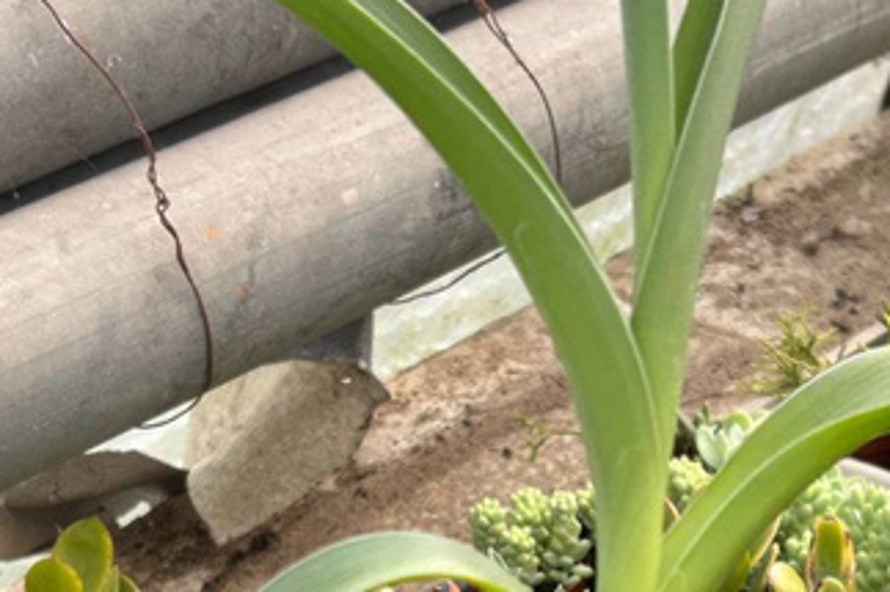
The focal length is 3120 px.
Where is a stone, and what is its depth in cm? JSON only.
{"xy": [274, 439], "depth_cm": 151.4}
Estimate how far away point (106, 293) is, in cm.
122.3
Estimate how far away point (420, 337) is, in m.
1.74
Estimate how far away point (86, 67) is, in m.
1.25
